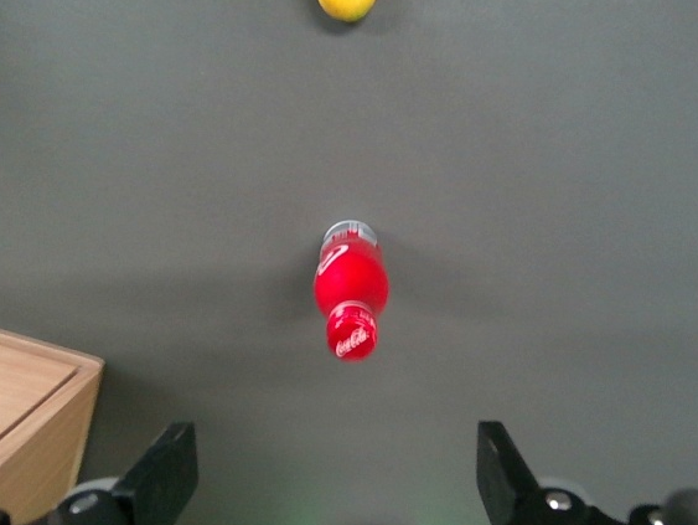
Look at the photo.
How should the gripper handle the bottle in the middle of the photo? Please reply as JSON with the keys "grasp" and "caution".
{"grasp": "Close the jaws gently around opposite sides of the bottle's body.", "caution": "Avoid squeezing too hard, and keep a steady hold while lifting."}
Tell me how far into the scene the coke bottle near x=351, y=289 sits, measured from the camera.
291 mm.
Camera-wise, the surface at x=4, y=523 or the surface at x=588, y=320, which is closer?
The surface at x=4, y=523.
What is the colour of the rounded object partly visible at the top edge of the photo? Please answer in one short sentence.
The rounded object is yellow.
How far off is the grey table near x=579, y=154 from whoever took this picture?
412 mm.
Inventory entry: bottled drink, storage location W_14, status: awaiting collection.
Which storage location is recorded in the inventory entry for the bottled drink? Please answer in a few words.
Storage location W_14.
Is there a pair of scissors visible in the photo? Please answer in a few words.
No, there is not.
